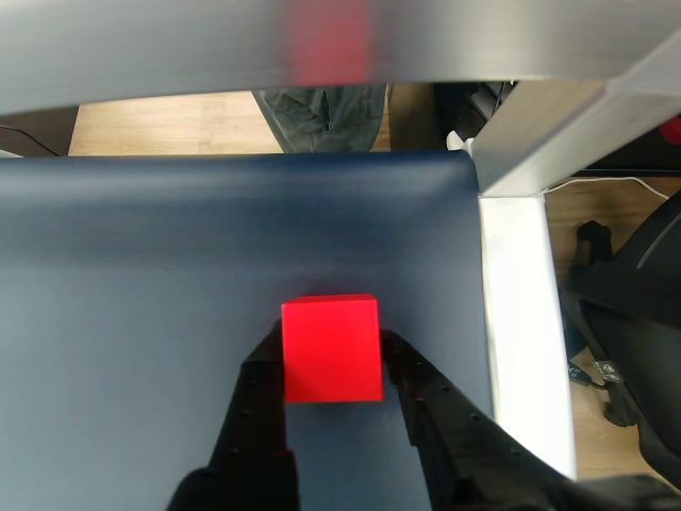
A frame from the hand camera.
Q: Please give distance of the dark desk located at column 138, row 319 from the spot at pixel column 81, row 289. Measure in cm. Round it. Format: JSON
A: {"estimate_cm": 3}
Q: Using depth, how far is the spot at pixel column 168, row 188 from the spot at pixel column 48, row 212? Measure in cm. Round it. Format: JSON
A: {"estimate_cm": 6}
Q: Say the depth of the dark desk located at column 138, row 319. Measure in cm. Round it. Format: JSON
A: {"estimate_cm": 18}
